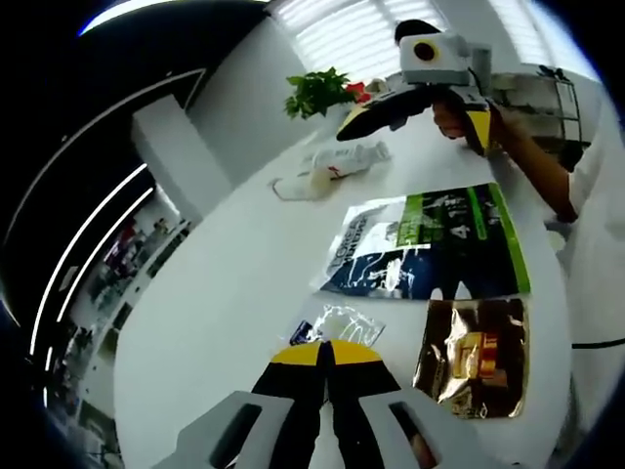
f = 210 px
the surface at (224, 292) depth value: 24.9 cm
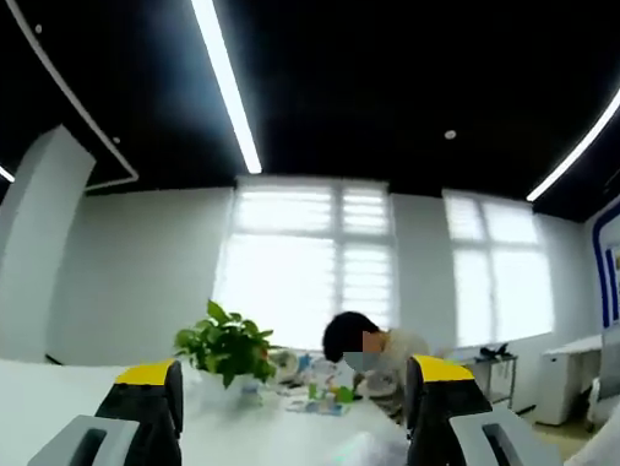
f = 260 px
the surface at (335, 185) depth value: 287.4 cm
